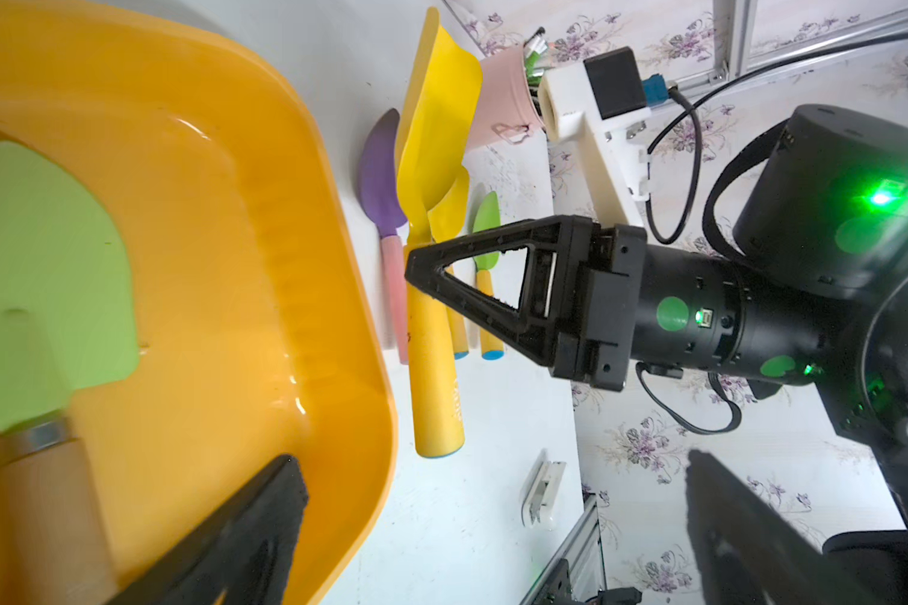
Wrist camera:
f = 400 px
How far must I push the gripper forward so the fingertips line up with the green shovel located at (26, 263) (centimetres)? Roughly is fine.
Around 8 cm.
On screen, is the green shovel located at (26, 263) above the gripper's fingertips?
Yes.
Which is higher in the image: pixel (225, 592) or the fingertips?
The fingertips.
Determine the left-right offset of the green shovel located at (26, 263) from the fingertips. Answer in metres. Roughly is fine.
Left by 0.19 m.
